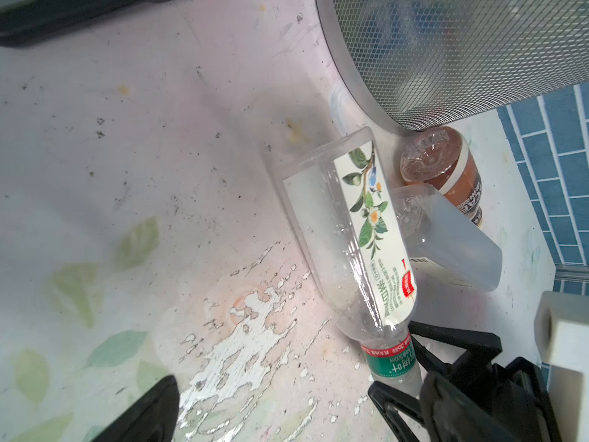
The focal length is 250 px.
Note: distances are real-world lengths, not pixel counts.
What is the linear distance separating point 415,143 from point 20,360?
314 mm

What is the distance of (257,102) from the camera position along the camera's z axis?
7.34 inches

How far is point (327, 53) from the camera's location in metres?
0.226

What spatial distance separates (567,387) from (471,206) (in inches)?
6.52

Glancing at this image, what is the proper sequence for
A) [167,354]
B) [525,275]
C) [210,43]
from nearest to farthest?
[167,354] → [210,43] → [525,275]

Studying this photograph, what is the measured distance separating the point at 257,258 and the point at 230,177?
56 mm

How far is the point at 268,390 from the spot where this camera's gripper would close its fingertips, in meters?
0.109

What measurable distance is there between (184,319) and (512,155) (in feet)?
2.043

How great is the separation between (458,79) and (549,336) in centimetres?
17.0

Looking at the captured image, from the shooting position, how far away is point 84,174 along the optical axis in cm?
13.1

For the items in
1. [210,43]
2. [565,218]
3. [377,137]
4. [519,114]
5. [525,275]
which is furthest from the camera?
[565,218]

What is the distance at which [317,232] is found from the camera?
0.162 metres

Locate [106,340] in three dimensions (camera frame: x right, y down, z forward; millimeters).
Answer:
(-100, 60, 129)

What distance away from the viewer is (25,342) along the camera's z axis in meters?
0.113

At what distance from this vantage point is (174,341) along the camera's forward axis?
0.147 metres

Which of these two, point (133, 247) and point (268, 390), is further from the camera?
point (268, 390)

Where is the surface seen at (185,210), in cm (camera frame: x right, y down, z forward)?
(-6.7, -0.5, 15.5)

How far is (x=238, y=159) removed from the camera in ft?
0.577

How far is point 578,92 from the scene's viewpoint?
398mm

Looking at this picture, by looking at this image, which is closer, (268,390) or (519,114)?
(268,390)

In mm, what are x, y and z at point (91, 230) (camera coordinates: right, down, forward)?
(-105, 5, 130)

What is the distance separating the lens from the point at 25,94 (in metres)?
0.122

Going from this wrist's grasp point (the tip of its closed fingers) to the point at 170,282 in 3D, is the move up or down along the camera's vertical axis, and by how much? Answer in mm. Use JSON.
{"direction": "up", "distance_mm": 24}

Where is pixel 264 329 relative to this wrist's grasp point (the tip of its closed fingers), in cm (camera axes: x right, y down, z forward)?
(-2.3, 1.8, 8.9)

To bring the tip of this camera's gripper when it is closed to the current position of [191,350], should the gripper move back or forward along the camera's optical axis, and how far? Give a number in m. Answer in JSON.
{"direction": "forward", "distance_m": 0.062}

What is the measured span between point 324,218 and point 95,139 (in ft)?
0.426

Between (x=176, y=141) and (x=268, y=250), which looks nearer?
(x=176, y=141)
